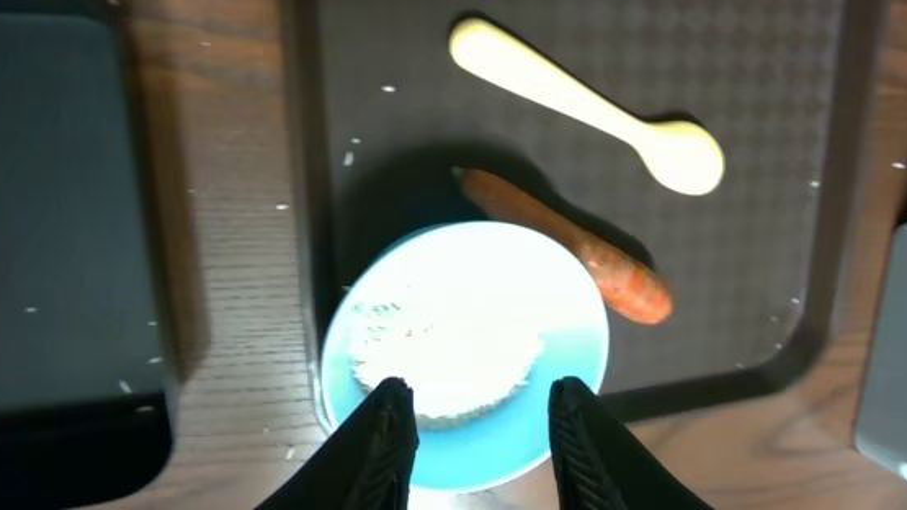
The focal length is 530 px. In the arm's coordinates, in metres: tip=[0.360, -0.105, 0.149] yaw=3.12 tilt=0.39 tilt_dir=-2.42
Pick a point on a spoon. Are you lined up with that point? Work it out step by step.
Spoon: at (677, 147)
Where the gripper would land: (389, 253)
Gap right in the picture ≈ 0.149 m
Gap up in the picture ≈ 0.035 m
Picture right, in the arm's axes = (cos(yaw), sin(yaw)) = (cos(3.12), sin(3.12)) = (-1.000, 0.022)
Picture up, in the arm's axes = (-sin(yaw), cos(yaw)) = (-0.022, -1.000)
Move = gap right · picture right + gap up · picture up = 0.149 · (-1.000, 0.022) + 0.035 · (-0.022, -1.000) = (-0.150, -0.032) m
Target = tip + move = (0.360, -0.105) + (-0.150, -0.032) = (0.210, -0.137) m
Length of the move = √((-0.150)² + (-0.032)²) = 0.153 m
Lined up (within 0.02 m)? 0.153 ≥ 0.02, so no
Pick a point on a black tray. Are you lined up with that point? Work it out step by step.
Black tray: at (724, 46)
Where the gripper would land: (389, 253)
Gap right in the picture ≈ 0.177 m
Gap up in the picture ≈ 0.086 m
Picture right, in the arm's axes = (cos(yaw), sin(yaw)) = (cos(3.12), sin(3.12)) = (-1.000, 0.022)
Picture up, in the arm's axes = (-sin(yaw), cos(yaw)) = (-0.022, -1.000)
Move = gap right · picture right + gap up · picture up = 0.177 · (-1.000, 0.022) + 0.086 · (-0.022, -1.000) = (-0.179, -0.082) m
Target = tip + move = (0.360, -0.105) + (-0.179, -0.082) = (0.181, -0.187) m
Length of the move = √((-0.179)² + (-0.082)²) = 0.197 m
Lined up (within 0.02 m)? 0.197 ≥ 0.02, so no
